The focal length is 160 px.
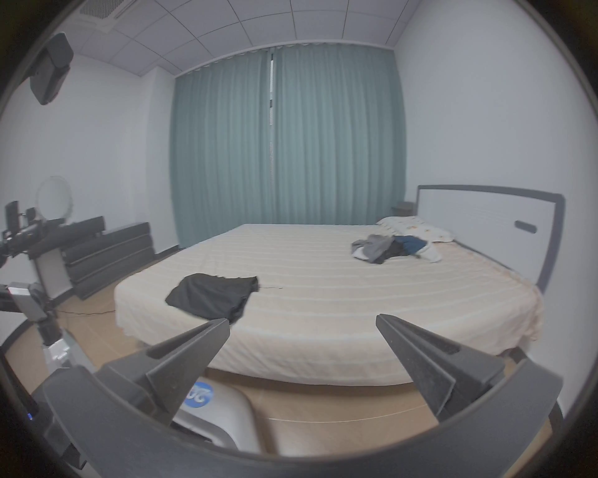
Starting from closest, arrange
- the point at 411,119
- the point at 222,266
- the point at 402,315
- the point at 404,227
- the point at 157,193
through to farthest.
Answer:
the point at 402,315 < the point at 222,266 < the point at 404,227 < the point at 411,119 < the point at 157,193

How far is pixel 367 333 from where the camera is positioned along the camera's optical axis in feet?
1.202

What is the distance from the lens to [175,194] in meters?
2.040

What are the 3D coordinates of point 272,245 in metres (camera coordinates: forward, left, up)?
(1.071, 0.171, -0.039)

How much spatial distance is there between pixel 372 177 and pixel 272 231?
135.2cm

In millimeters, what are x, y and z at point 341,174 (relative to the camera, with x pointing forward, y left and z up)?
(1795, -503, 758)

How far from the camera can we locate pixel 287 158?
179.3 centimetres

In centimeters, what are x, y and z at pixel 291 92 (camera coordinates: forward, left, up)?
(154.8, 9.0, 178.6)

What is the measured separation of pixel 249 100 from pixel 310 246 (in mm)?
2014

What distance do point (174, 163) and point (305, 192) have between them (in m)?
2.012

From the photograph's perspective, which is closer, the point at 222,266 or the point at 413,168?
the point at 222,266

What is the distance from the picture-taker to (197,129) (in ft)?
5.759

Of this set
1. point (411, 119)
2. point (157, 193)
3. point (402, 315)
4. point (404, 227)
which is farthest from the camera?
point (157, 193)

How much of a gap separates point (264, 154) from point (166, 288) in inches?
69.54

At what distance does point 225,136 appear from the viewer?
176.6 cm

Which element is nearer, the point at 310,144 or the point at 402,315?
the point at 402,315

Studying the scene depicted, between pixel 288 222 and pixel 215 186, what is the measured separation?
43.41 inches

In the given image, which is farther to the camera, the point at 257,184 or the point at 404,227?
the point at 257,184

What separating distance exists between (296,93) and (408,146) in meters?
1.505

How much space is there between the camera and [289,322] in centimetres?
41.9

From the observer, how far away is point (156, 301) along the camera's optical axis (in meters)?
0.453

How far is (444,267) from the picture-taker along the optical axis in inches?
25.27

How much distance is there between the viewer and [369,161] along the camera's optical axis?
5.625 ft
